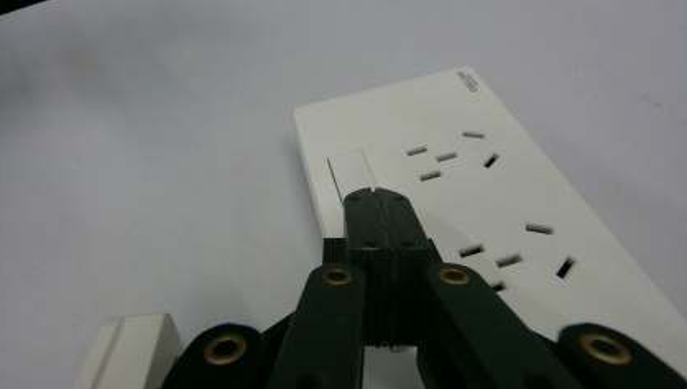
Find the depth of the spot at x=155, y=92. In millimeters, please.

212

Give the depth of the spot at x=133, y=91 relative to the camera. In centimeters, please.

21.5

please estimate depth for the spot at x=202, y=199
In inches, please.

6.3

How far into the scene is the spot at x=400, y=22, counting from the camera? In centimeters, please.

23.3

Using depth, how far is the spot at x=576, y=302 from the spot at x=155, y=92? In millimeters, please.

229

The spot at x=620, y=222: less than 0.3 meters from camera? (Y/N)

Y

